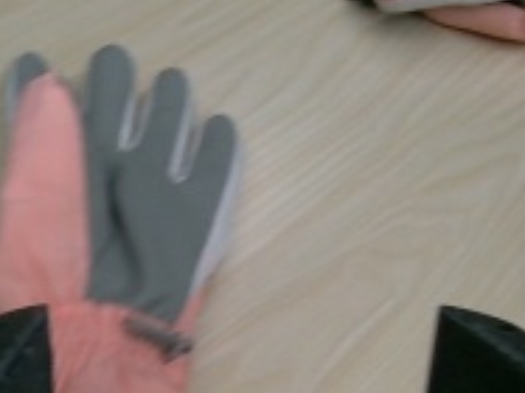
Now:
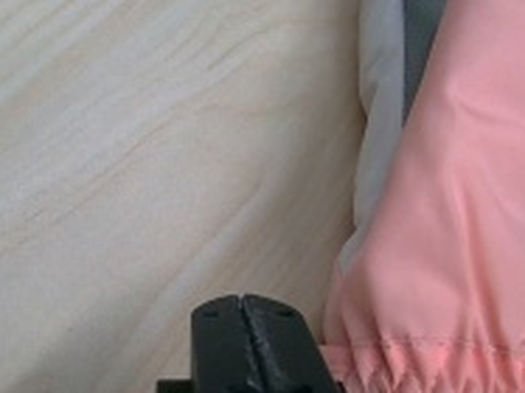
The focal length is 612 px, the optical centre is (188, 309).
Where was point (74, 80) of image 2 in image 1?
[304, 230]
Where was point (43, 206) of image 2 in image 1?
[288, 291]
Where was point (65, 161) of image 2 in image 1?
[299, 270]
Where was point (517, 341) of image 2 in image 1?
moved
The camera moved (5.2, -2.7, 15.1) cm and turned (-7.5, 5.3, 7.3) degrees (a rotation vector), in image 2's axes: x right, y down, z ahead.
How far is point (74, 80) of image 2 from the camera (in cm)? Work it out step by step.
Match in image 1: (304, 230)
Lens distortion: small
Without the rotation = (304, 230) rotated by (7.5, -5.3, -7.3) degrees = (232, 137)
Shift in x = 232 − 74 = 158 px
Pixels from centre = 232 − 188 = 44 px
Depth = (focal length × move right − pixels from centre × move ahead) / shift = (612 × 5.2 − 44 × 15.1) / 158 = (3182.4 − 664.4) / 158 = 2518 / 158 = 15.9 cm
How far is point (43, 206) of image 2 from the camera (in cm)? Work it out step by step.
Match in image 1: (288, 291)
Lens distortion: small
Without the rotation = (288, 291) rotated by (7.5, -5.3, -7.3) degrees = (223, 202)
Shift in x = 223 − 43 = 180 px
Pixels from centre = 223 − 188 = 35 px
Depth = (focal length × move right − pixels from centre × move ahead) / shift = (612 × 5.2 − 35 × 15.1) / 180 = (3182.4 − 528.5) / 180 = 2653.9 / 180 = 14.7 cm
